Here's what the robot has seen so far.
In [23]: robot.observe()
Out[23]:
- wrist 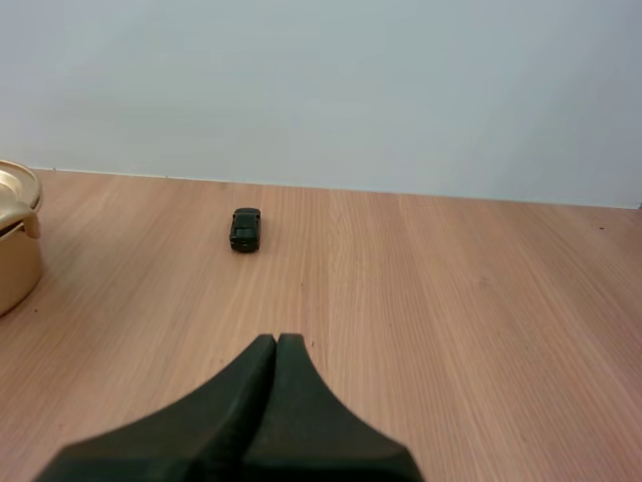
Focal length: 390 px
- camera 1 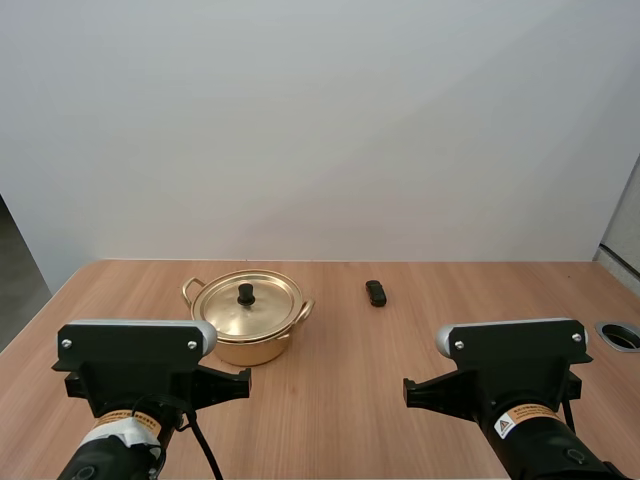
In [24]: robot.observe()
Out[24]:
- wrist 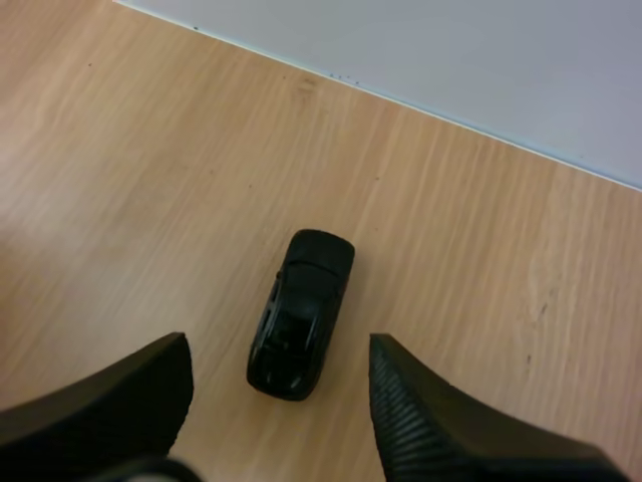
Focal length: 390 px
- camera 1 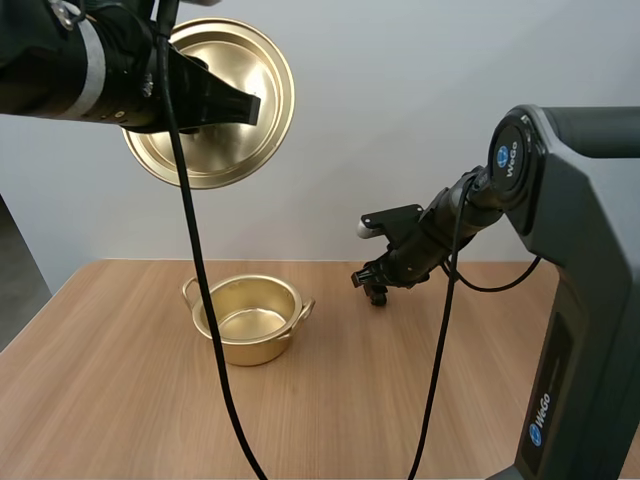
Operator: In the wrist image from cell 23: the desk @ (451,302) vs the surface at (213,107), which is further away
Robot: the surface at (213,107)
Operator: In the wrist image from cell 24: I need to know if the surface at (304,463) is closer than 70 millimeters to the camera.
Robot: no
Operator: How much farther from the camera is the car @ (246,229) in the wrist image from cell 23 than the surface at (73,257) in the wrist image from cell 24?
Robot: 192 millimeters
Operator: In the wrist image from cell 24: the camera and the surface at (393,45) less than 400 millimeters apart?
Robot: yes
